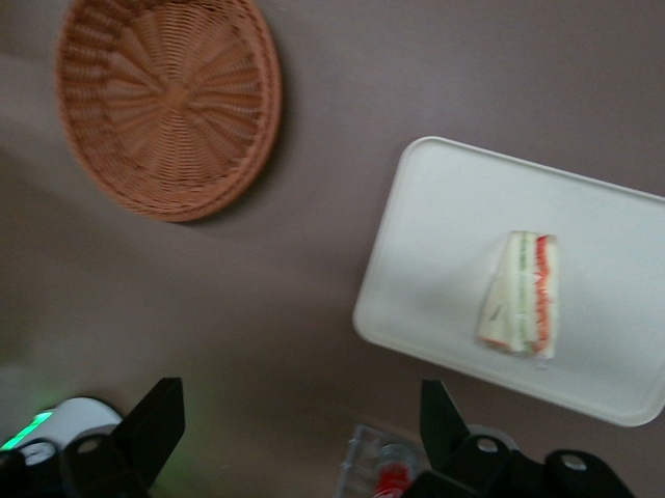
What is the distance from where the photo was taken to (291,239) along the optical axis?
0.524 meters

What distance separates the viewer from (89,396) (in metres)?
0.650

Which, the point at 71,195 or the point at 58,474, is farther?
the point at 71,195

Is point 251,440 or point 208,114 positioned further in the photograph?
point 251,440

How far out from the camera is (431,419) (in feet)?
0.418

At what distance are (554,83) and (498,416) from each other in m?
0.405

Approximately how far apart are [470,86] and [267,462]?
58.6cm

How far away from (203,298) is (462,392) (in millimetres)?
375

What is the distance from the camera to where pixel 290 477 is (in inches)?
23.90

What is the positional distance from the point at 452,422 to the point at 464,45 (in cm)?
44.0

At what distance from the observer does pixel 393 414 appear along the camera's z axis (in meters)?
0.550

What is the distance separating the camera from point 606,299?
462mm

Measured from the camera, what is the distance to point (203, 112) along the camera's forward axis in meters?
0.498

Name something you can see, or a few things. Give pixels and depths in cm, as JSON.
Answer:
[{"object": "sandwich", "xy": [525, 296], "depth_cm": 46.8}, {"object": "cream tray", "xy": [447, 229], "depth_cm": 48.1}, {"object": "reddish-brown wicker basket", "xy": [167, 104], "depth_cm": 50.6}]

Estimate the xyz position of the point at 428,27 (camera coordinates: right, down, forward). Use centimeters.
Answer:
(10.3, -25.1, 44.2)

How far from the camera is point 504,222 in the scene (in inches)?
18.38

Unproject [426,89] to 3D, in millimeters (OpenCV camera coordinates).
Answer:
(103, -187, 455)

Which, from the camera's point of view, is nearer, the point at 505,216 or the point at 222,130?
the point at 505,216
